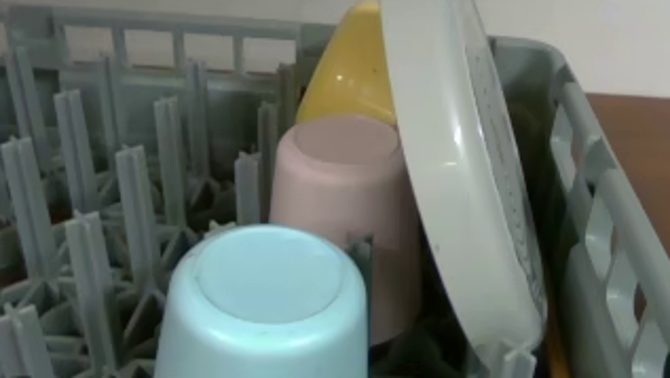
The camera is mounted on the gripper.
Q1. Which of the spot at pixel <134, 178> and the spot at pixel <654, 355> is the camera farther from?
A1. spot at pixel <134, 178>

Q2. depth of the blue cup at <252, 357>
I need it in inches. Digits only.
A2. 7.3

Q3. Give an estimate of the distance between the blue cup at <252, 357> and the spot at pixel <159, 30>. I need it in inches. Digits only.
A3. 12.6

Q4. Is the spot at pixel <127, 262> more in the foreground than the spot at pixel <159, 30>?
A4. Yep.

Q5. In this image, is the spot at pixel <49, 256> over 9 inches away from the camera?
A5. Yep.

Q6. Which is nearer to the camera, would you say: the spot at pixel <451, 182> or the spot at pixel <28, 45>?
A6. spot at pixel <451, 182>

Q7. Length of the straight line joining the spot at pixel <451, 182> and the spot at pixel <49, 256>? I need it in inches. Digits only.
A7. 9.0

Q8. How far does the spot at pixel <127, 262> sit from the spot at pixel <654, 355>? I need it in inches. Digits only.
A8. 10.0

